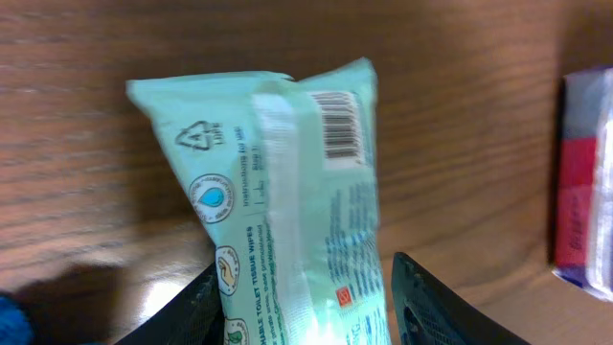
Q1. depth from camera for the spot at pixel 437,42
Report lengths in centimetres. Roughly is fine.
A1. 15 cm

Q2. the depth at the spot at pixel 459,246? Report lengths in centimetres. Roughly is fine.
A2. 16 cm

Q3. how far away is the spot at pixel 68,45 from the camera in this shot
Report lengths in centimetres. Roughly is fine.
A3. 10 cm

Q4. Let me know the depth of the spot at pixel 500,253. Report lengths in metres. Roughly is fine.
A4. 0.18 m

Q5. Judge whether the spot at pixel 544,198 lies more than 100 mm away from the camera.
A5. yes

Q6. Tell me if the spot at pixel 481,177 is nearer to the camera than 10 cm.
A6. no

